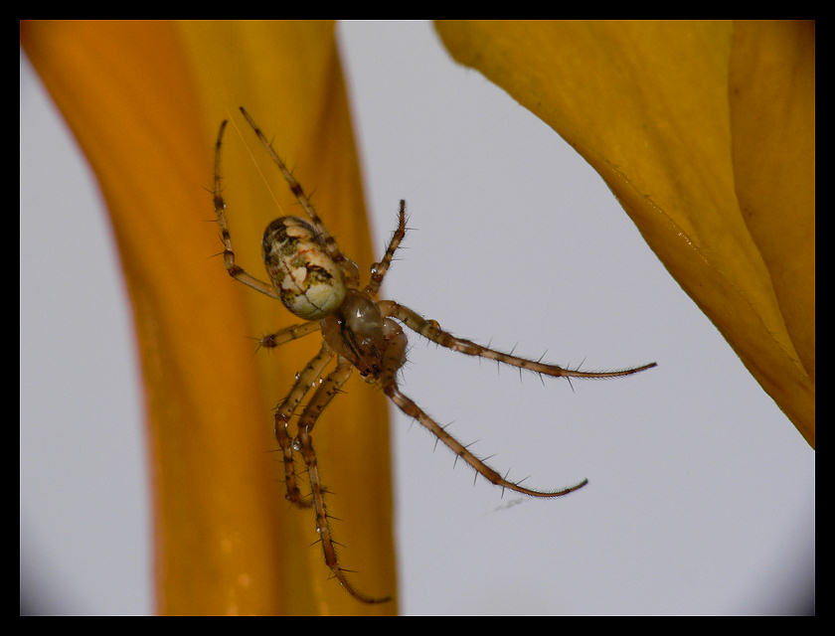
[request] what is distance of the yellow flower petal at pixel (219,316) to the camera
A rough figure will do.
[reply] Depth: 4 cm.
